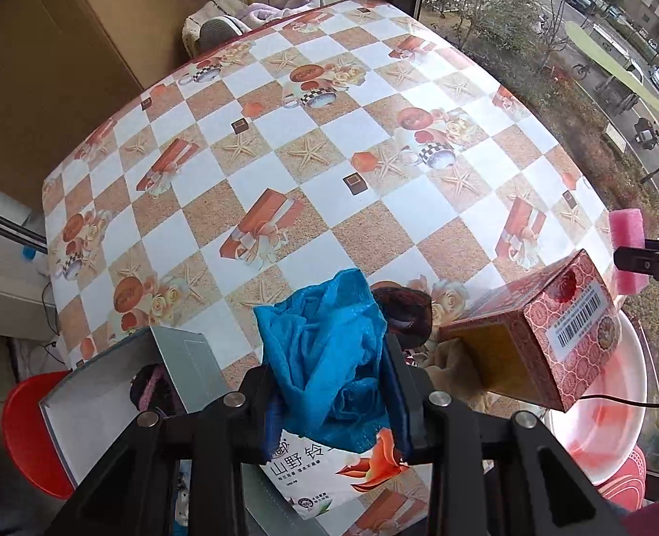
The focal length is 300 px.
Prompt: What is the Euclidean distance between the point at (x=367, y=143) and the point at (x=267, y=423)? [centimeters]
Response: 33.0 centimeters

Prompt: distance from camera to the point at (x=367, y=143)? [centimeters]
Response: 33.3 centimeters

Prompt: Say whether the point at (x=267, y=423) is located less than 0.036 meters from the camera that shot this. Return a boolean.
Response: False

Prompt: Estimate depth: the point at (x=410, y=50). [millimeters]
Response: 380 millimeters

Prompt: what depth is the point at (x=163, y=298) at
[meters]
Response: 0.295 meters

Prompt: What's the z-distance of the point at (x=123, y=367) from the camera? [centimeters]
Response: 22.8 centimeters

